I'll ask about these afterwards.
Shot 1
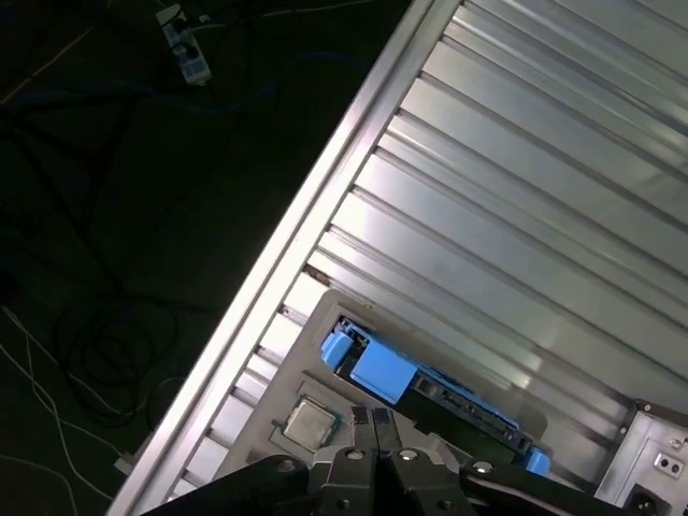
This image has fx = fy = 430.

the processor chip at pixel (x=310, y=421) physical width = 1.4 in
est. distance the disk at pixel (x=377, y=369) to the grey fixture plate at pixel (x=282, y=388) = 6.6 in
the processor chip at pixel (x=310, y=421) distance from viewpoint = 13.2 in
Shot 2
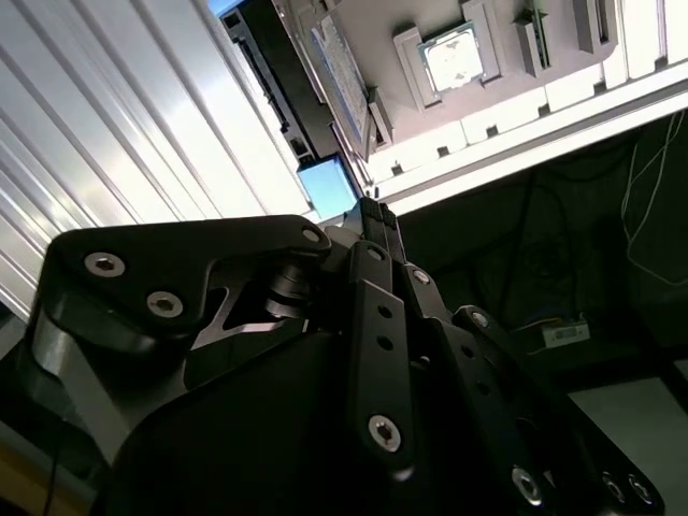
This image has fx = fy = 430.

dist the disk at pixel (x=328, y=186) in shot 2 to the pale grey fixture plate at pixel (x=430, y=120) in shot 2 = 6.5 in
